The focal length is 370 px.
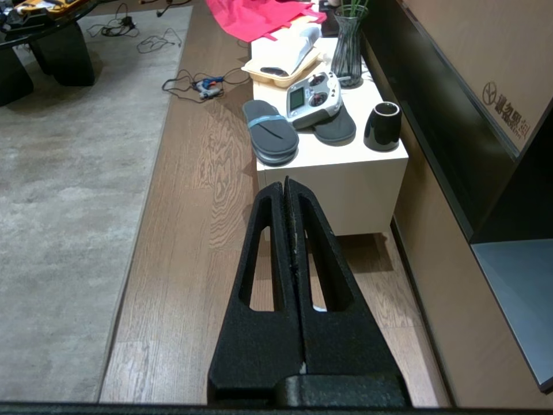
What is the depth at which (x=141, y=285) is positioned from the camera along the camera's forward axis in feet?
3.855

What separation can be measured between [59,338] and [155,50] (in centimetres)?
185.6

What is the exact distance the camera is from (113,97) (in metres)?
1.942

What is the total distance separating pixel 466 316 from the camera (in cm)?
82.4

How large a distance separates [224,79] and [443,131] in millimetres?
1409

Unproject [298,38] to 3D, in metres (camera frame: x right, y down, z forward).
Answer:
(0.069, -0.568, 1.249)

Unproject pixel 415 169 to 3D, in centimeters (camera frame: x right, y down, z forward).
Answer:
(37.6, -10.7, 104.1)

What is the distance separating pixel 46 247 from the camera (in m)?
1.286

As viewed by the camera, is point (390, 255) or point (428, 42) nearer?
point (428, 42)

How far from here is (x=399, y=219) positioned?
47.35 inches

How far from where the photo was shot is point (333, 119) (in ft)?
3.282

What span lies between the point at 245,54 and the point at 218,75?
11.24 inches

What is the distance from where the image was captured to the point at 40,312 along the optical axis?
1113 mm

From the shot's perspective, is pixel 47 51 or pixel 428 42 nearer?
pixel 428 42

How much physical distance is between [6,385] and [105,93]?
1.519 meters

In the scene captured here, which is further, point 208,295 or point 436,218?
point 208,295

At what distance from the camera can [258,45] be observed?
136.6 centimetres

